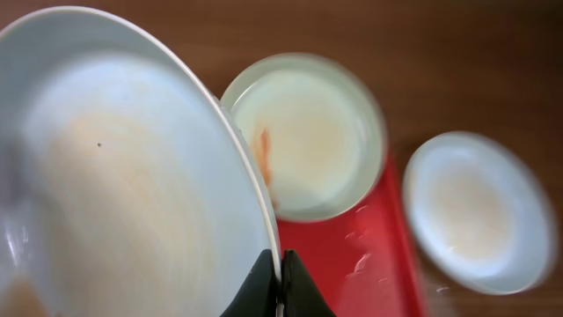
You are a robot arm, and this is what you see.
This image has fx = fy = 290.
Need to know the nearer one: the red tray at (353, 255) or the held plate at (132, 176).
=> The held plate
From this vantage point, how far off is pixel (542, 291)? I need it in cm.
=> 31.7 centimeters
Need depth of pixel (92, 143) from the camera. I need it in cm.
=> 12.0 centimeters
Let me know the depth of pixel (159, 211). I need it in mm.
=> 116 millimeters
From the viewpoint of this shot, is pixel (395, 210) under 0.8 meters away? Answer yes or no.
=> Yes
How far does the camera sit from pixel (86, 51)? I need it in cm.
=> 11.2 centimeters
